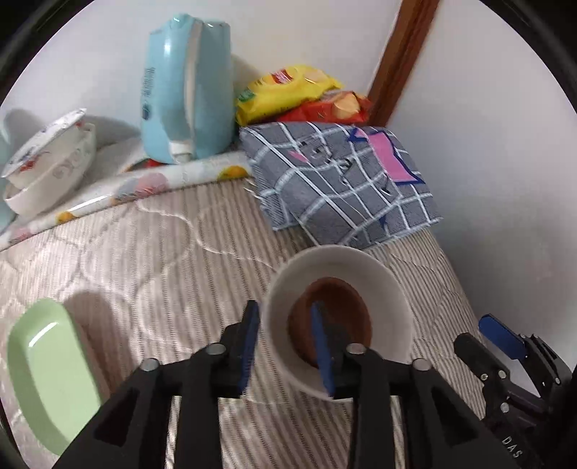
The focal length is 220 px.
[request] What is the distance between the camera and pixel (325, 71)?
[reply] About 35.6 cm.
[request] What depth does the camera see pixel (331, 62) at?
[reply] It's roughly 34.0 cm from the lens.
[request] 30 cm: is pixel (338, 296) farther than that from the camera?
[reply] no
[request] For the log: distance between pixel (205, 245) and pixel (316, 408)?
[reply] Close to 19.6 cm.
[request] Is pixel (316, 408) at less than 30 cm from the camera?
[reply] yes
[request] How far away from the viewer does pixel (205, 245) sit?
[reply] About 22.5 cm from the camera.
